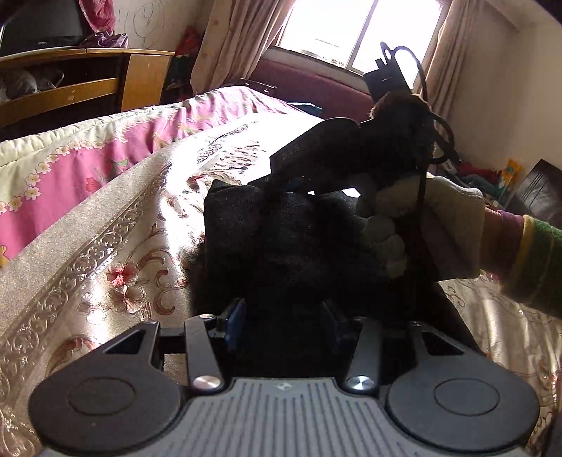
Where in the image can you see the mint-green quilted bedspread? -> There isn't a mint-green quilted bedspread in this view.
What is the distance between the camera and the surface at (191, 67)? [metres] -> 1.73 metres.
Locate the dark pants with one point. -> (281, 246)
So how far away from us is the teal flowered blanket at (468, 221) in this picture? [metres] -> I can't see the teal flowered blanket here.
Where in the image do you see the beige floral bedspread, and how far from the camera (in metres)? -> (116, 253), 0.19 metres
